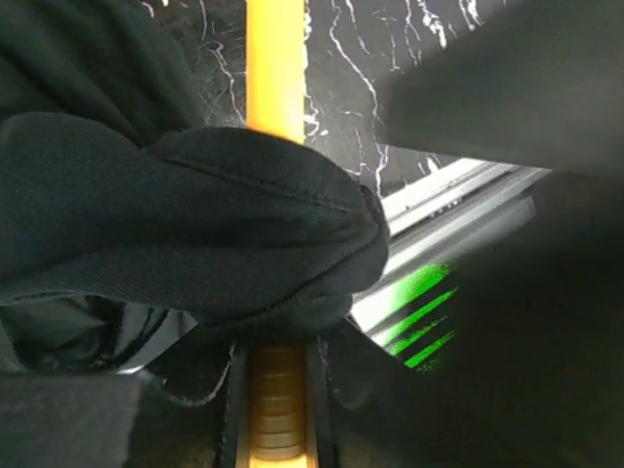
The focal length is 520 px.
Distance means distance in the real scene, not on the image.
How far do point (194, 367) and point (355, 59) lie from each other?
1.154 feet

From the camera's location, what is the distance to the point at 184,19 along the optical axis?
0.32 meters

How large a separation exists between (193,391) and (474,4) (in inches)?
18.92

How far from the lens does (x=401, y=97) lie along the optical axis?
0.349 ft

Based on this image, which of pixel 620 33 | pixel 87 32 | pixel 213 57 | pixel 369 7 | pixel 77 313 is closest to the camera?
pixel 620 33

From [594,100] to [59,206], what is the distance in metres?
0.10

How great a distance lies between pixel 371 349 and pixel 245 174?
3.7 centimetres

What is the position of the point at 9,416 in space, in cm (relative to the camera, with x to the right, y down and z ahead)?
(-1.9, 1.1, 3.2)

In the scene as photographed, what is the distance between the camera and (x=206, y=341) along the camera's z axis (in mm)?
93

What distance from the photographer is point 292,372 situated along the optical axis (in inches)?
4.00

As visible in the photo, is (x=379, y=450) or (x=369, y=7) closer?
(x=379, y=450)

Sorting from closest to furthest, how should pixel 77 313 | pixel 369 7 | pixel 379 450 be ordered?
pixel 379 450 < pixel 77 313 < pixel 369 7

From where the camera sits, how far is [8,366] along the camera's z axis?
0.888 ft

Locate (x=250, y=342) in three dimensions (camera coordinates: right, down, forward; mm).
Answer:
(-12, 20, 97)

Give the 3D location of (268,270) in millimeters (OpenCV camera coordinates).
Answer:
(-8, 7, 94)

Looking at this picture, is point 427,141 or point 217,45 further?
point 217,45

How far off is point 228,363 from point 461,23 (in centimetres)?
44.4

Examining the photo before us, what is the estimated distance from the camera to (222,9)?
33.3cm

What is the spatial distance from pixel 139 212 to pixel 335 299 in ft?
0.13

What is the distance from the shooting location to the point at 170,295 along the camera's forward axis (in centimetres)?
9.2

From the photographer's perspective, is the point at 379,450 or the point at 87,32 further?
the point at 87,32

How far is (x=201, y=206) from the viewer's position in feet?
0.30

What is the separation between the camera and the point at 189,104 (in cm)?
28.2
